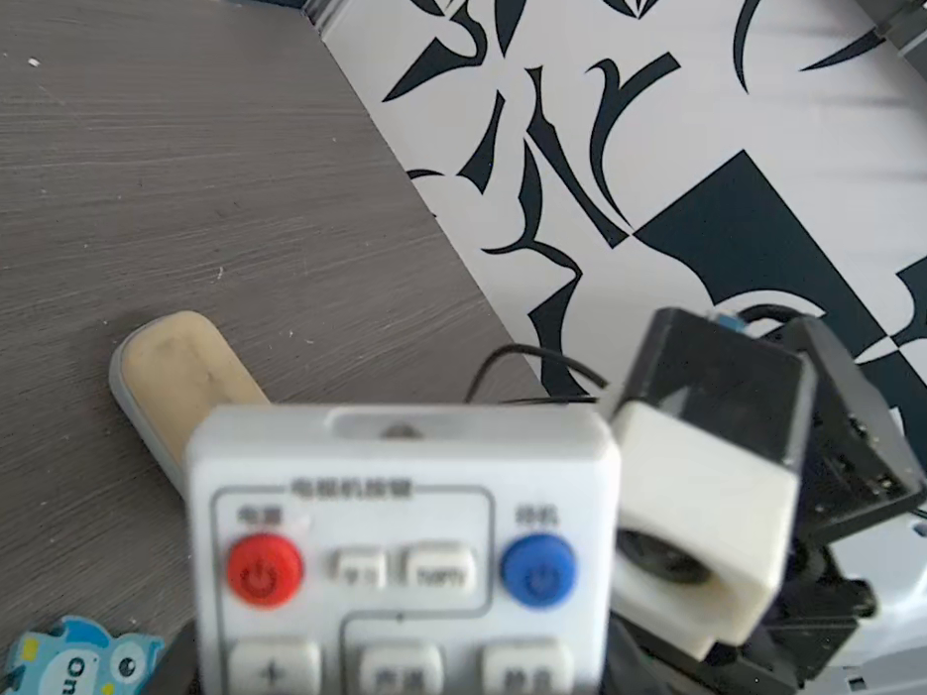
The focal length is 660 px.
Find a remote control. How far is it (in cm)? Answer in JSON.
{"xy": [401, 538], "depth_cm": 7.1}
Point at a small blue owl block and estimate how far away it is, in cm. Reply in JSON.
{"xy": [76, 674], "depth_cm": 31.3}
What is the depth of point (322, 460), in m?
0.07
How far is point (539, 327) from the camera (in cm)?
80.6
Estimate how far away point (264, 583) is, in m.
0.07
